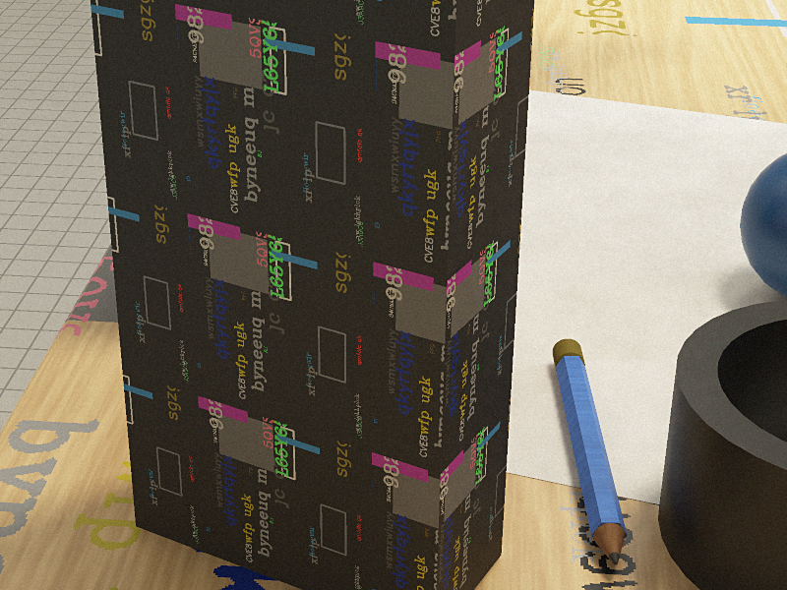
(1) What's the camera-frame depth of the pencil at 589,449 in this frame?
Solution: 0.418 meters
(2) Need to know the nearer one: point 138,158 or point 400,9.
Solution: point 400,9
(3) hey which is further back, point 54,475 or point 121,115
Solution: point 54,475
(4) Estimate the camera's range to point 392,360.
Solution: 0.328 meters
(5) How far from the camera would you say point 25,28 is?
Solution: 3.468 meters
